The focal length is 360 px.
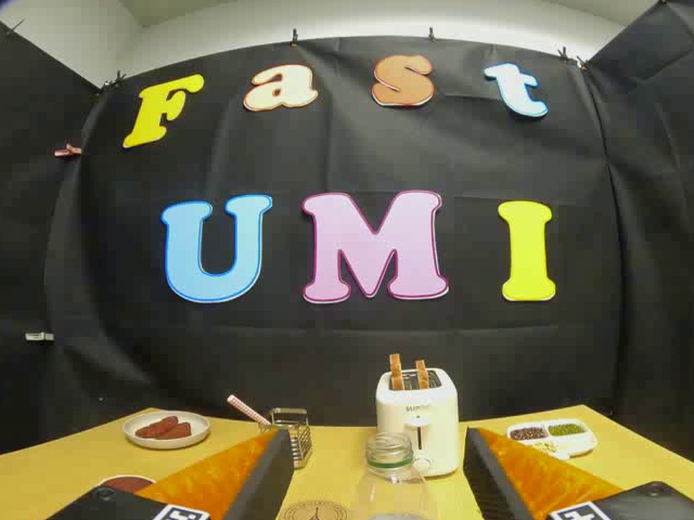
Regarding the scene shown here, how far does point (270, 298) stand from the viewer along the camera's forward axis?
2.833 ft

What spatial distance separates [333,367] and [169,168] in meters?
0.822

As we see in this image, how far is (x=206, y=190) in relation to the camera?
0.939 meters

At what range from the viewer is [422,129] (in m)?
0.926

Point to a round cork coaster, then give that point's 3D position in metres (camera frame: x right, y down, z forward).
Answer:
[315, 517], at (-0.051, 0.363, 0.330)

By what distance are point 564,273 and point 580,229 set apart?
0.537ft

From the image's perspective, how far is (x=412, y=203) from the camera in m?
0.882

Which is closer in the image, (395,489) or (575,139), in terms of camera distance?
(395,489)

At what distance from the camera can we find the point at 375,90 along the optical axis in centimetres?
96.5

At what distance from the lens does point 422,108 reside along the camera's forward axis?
94.0 centimetres

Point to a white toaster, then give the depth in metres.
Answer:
[419, 419], 0.438 metres

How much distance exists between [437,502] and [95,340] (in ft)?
3.453

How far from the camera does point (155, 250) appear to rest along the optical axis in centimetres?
91.8

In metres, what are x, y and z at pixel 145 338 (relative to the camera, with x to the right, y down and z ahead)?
(-0.578, 0.238, 0.873)

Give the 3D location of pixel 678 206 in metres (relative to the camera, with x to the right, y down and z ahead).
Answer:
(0.887, -0.202, 0.642)

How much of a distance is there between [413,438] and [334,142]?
837 millimetres

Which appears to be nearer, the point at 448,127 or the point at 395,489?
the point at 395,489

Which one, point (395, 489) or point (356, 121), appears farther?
point (356, 121)

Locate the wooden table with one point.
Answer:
[8,493]

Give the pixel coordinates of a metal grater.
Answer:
(294, 431)

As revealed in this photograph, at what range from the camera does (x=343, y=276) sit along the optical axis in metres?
0.860
